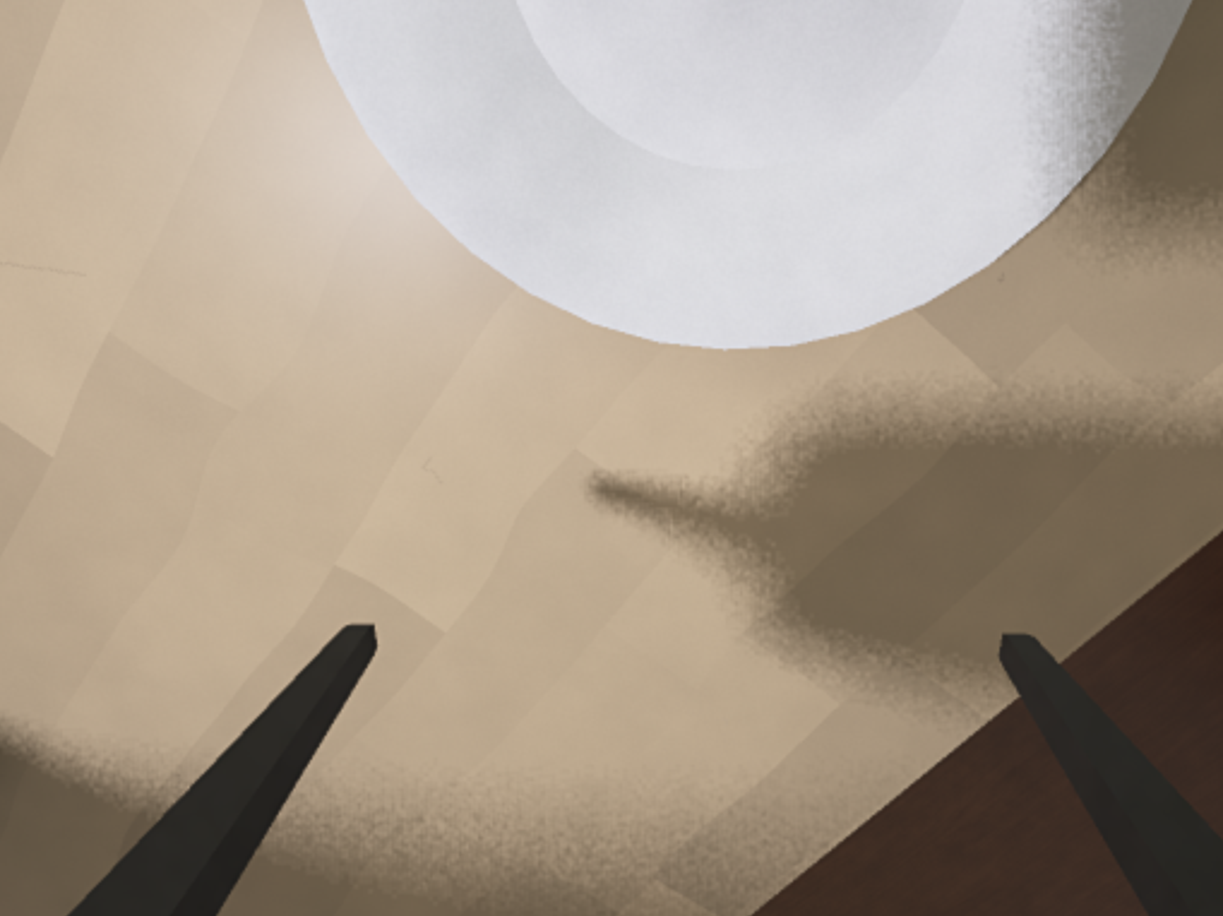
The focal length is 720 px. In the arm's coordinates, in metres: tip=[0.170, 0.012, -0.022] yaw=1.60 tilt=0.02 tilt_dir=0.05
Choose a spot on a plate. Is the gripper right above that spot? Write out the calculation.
Plate: pixel (746, 49)
Going straight down, the gripper lands at: (687, 461)
Offset right in the image ≈ 0.012 m
Offset up in the image ≈ 0.092 m
Image right, in the arm's axes = (cos(yaw), sin(yaw)) = (cos(1.60), sin(1.60)) = (-0.029, 1.000)
Image up, in the arm's axes = (-sin(yaw), cos(yaw)) = (-1.000, -0.029)
Move = offset right × image right + offset up × image up = 0.012 × (-0.029, 1.000) + 0.092 × (-1.000, -0.029) = (-0.092, 0.009) m
Target = tip + move = (0.170, 0.012) + (-0.092, 0.009) = (0.078, 0.021) m
Length of the move = √((-0.092)² + 0.009²) = 0.092 m
Lined up (within 0.02 m)? 0.092 ≥ 0.02, so no
